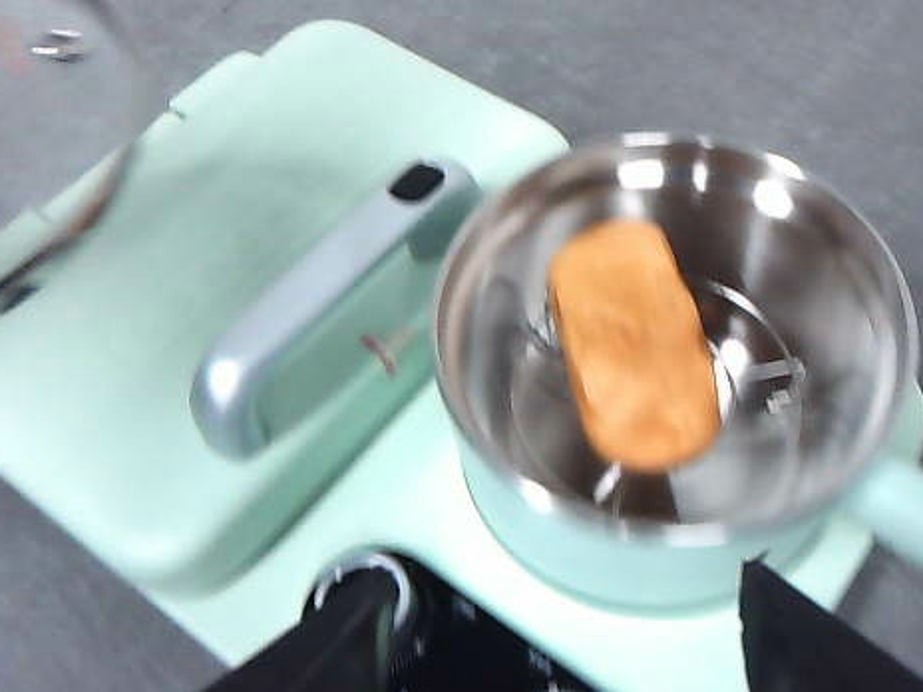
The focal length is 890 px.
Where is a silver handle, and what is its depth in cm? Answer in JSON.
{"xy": [317, 311], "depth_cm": 31.2}
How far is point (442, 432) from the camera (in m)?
0.365
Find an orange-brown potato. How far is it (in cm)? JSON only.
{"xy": [633, 345], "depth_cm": 28.8}
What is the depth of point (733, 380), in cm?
34.1
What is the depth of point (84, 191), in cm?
39.7
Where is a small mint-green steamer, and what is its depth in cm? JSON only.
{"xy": [585, 553], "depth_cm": 27.9}
